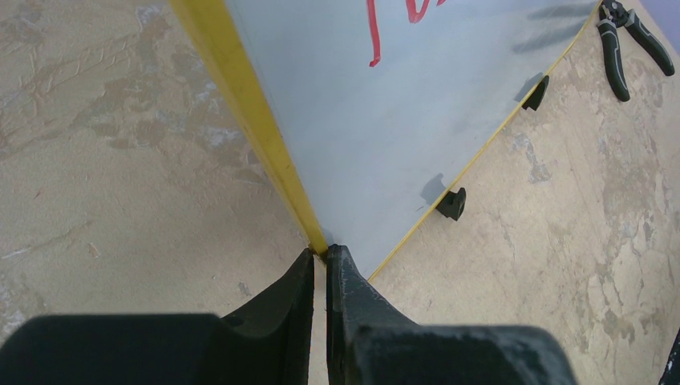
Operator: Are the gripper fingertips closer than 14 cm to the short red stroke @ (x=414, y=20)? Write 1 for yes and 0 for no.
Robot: 1
